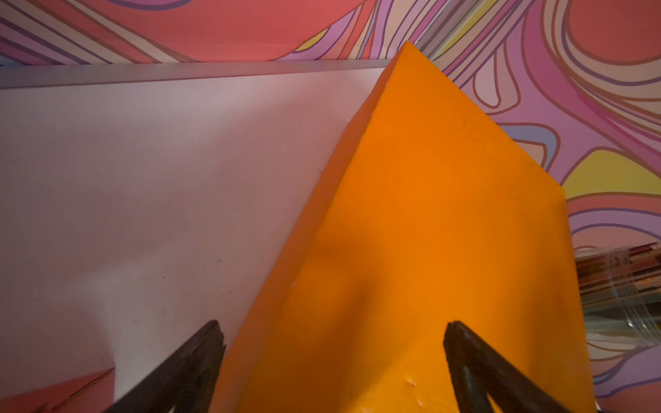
What's the distance to the spot at (61, 61) from the camera position?
[A] 8.2 inches
[B] 4.3 inches
=> [A] 8.2 inches
Looking at this photo, is the spot at (238, 339) or the spot at (369, 223) farther from where the picture was taken?
[A] the spot at (238, 339)
[B] the spot at (369, 223)
=> [A] the spot at (238, 339)
Find the real distance, not the image one, between the spot at (369, 223) and the spot at (156, 96).
[A] 5.2 inches
[B] 9.1 inches
=> [B] 9.1 inches
Which of the spot at (121, 373) or the spot at (467, 155) is the shorter distance from the camera?
[A] the spot at (467, 155)
[B] the spot at (121, 373)
=> [B] the spot at (121, 373)
How far apart are the spot at (121, 373) and the spot at (238, 339) in real space, point to point?
[A] 5.1 inches
[B] 2.9 inches
=> [B] 2.9 inches
Compute the depth of the spot at (140, 179) in camera coordinates.
[A] 3.0 inches
[B] 4.8 inches
[C] 7.6 inches
[D] 12.0 inches
=> [C] 7.6 inches
What's the depth to the spot at (156, 96)?
[A] 5.8 inches
[B] 8.7 inches
[C] 3.9 inches
[D] 12.9 inches
=> [B] 8.7 inches
